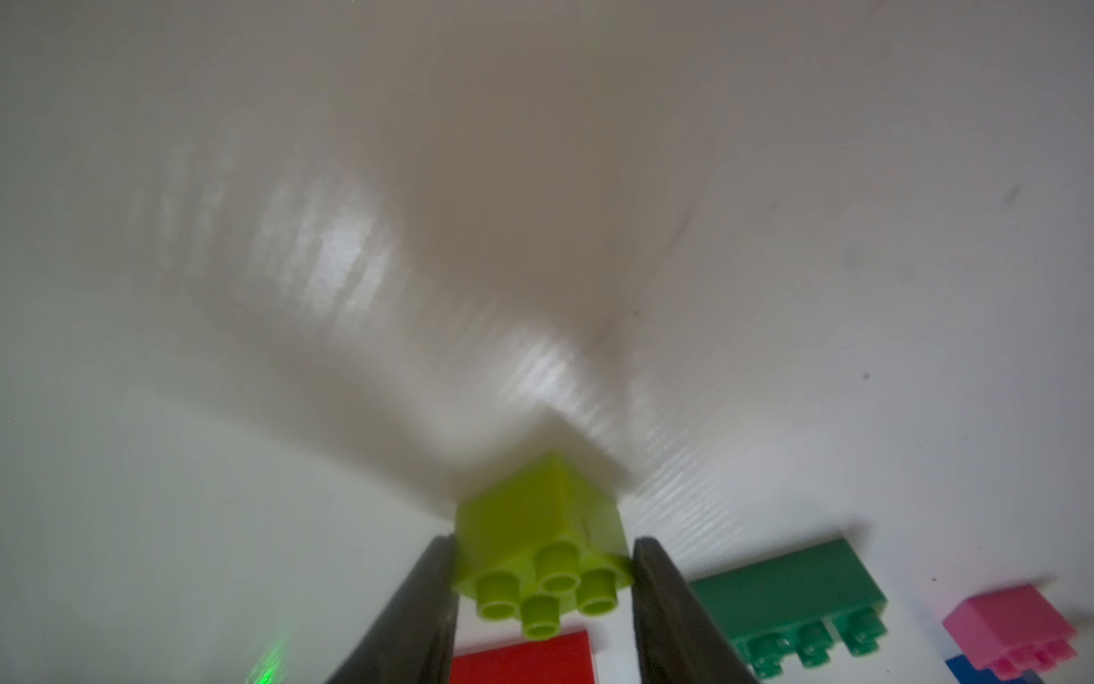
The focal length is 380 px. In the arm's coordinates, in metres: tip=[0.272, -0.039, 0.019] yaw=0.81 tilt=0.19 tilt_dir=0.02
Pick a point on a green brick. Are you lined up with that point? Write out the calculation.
Green brick: pixel (541, 540)
Where the gripper would land: (545, 555)
Gap right in the image ≈ -0.002 m
Gap up in the image ≈ 0.019 m
Image right, in the arm's axes = (cos(yaw), sin(yaw)) = (cos(0.81), sin(0.81)) = (0.689, 0.724)
Image up, in the arm's axes = (-sin(yaw), cos(yaw)) = (-0.724, 0.689)
Move = gap right * image right + gap up * image up = -0.002 * (0.689, 0.724) + 0.019 * (-0.724, 0.689) = (-0.015, 0.012) m
Target = tip + move = (0.272, -0.039) + (-0.015, 0.012) = (0.257, -0.027) m
Distance to move = sqrt((-0.015)^2 + 0.012^2) = 0.019 m
Lined up (within 0.02 m)? 0.019 < 0.02, so yes
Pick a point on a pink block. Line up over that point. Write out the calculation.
Pink block: pixel (989, 623)
Where the gripper would land: (545, 555)
Gap right in the image ≈ 0.204 m
Gap up in the image ≈ -0.104 m
Image right, in the arm's axes = (cos(yaw), sin(yaw)) = (cos(0.81), sin(0.81)) = (0.689, 0.724)
Image up, in the arm's axes = (-sin(yaw), cos(yaw)) = (-0.724, 0.689)
Move = gap right * image right + gap up * image up = 0.204 * (0.689, 0.724) + (-0.104) * (-0.724, 0.689) = (0.216, 0.076) m
Target = tip + move = (0.272, -0.039) + (0.216, 0.076) = (0.488, 0.037) m
Distance to move = sqrt(0.216^2 + 0.076^2) = 0.229 m
Lined up already (within 0.02 m)? 0.229 >= 0.02, so no
